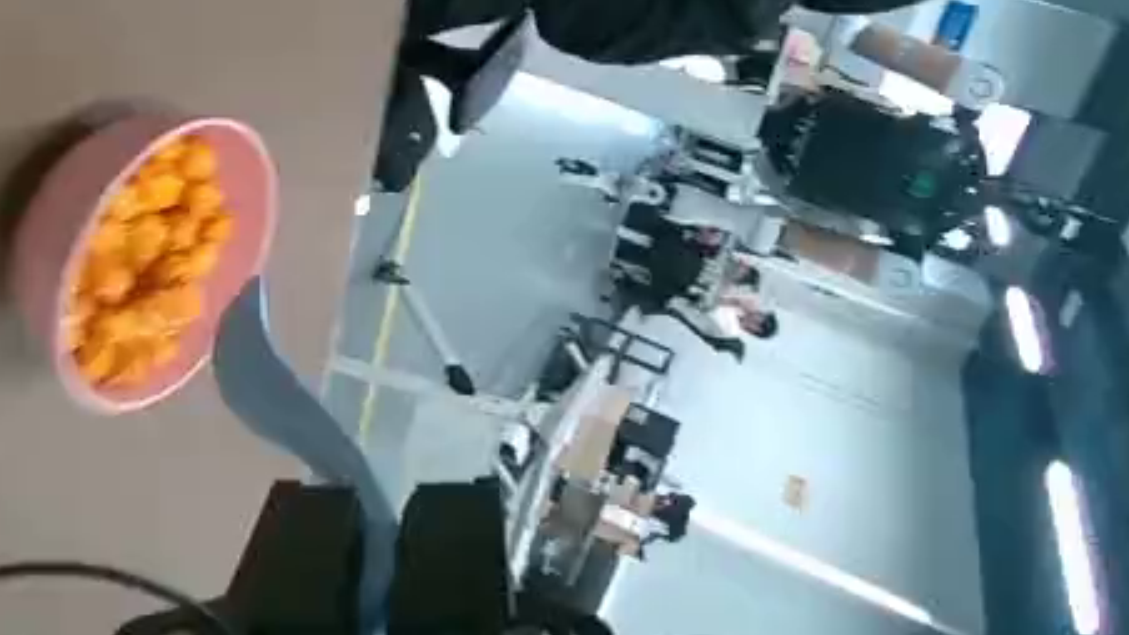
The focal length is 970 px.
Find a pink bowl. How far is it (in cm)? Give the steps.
Pixel: (141, 258)
Edges: (59, 377), (210, 118)
Span in the image = √((210 - 59)² + (377 - 118)²) = 300 px
Actual span ≈ 12.4 cm
Depth = focal length · actual span / span in the image = 970 · 12.4 / 300 = 40.1 cm
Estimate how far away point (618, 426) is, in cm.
265.1
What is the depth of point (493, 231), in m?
4.111
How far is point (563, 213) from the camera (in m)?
5.227
